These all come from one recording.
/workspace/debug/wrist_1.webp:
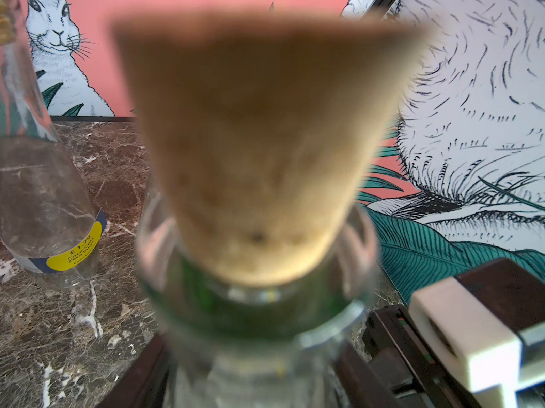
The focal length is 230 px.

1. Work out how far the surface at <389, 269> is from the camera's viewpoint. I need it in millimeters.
727
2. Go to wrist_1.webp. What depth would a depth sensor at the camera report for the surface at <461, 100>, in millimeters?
545
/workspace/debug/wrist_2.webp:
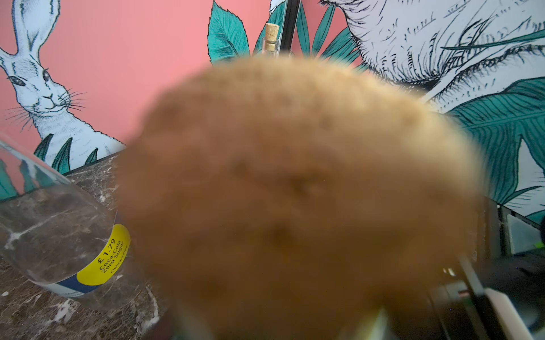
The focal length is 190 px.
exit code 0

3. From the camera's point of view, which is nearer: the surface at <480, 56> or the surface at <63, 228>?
surface at <63, 228>
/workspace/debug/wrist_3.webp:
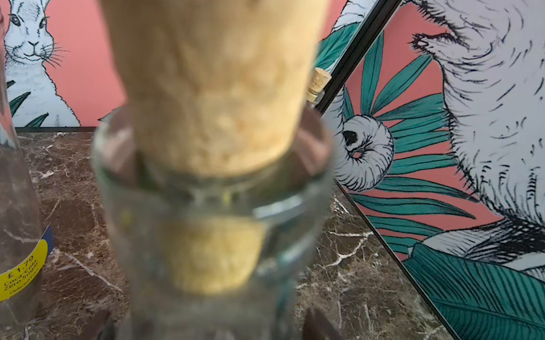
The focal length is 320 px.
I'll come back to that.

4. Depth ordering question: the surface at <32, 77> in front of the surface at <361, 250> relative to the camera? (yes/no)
yes
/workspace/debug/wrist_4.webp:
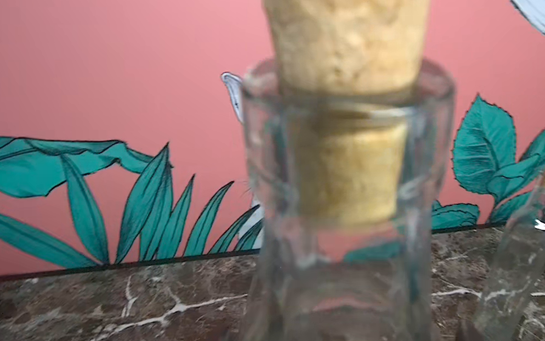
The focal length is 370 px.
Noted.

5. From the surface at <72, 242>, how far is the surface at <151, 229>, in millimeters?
110
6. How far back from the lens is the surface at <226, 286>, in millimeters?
607
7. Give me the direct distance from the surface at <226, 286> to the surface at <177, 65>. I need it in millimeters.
315
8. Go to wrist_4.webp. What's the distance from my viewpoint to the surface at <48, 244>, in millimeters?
644
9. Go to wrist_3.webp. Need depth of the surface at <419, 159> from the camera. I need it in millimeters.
725
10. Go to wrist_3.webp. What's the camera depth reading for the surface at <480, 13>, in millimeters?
627
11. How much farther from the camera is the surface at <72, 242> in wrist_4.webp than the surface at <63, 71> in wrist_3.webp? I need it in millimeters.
201
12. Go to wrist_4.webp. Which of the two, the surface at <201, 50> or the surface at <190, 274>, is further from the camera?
surface at <190, 274>
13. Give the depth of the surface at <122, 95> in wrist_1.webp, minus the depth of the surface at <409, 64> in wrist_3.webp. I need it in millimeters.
-277
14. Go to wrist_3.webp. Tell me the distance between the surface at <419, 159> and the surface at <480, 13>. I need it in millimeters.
265
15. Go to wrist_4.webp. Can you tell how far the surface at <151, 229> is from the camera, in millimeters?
657
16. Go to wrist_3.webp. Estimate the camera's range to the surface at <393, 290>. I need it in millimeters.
635
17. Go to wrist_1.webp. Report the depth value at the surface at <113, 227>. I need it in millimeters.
348
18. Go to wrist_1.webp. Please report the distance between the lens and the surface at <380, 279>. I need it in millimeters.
637
